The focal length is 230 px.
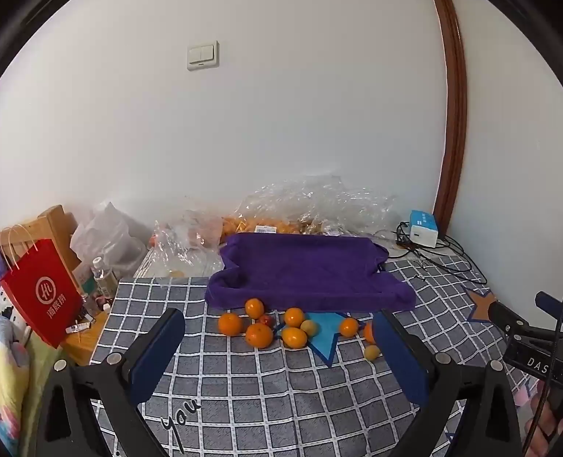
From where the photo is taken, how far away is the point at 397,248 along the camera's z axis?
1.828 ft

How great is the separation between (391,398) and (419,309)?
0.664 ft

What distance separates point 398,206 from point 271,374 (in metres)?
0.661

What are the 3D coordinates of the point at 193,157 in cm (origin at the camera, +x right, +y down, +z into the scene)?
(-24.6, -20.4, 58.3)

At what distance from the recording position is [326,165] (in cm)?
62.4

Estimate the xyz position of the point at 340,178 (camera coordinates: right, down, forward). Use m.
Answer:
(0.176, -0.151, 0.643)

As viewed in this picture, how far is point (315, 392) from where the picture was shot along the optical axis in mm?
236

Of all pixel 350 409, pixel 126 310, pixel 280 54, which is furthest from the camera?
pixel 280 54

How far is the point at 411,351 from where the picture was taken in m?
0.066

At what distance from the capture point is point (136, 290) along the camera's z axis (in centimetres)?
37.9

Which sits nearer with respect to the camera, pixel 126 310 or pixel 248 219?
pixel 126 310

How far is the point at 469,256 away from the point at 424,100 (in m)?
0.532

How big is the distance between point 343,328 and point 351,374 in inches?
3.09

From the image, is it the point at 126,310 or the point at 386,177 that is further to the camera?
the point at 386,177

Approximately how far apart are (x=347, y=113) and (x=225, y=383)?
67.5cm

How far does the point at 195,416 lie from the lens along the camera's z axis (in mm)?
193

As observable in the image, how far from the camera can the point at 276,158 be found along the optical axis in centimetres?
60.8

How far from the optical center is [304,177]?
62.9 centimetres

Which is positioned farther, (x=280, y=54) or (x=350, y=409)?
(x=280, y=54)

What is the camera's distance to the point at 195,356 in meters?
0.280

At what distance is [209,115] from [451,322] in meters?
0.743

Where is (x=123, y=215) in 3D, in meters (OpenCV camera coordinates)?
(-0.539, -0.054, 0.631)

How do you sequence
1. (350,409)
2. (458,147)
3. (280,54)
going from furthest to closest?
1. (458,147)
2. (280,54)
3. (350,409)
